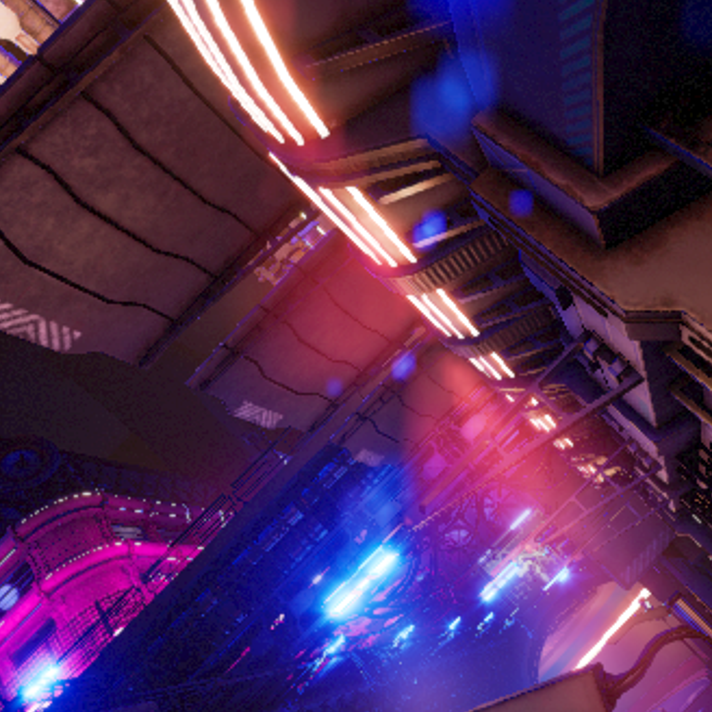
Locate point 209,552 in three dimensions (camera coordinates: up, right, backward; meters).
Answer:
(-7.85, -5.81, -29.60)

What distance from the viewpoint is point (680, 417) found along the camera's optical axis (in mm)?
7197

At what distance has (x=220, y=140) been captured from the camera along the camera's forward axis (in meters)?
8.37

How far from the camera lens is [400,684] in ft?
127

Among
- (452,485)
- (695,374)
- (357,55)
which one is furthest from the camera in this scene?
(452,485)

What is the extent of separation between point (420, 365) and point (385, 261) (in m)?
10.5

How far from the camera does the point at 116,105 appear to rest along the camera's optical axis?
736 cm

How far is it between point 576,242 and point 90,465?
68879 millimetres

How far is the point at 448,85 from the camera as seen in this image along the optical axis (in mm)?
3698

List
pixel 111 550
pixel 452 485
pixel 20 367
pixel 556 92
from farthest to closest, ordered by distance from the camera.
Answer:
pixel 20 367 → pixel 111 550 → pixel 452 485 → pixel 556 92

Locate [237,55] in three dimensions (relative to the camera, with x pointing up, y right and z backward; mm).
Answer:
(1496, -572, -3392)

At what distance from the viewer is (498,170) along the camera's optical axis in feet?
10.8

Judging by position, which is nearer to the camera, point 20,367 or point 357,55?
point 357,55

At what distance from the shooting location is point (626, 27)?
2047 millimetres

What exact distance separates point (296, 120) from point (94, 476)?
228ft

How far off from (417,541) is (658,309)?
1078 inches

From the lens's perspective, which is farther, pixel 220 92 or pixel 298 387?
pixel 298 387

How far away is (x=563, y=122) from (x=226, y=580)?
29.9 metres

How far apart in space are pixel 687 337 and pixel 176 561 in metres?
56.1

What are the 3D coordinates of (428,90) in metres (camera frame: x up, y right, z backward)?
(1.49, 0.41, -3.75)

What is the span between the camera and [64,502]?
168ft

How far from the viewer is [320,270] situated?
11251 millimetres

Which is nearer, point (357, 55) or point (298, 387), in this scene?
point (357, 55)
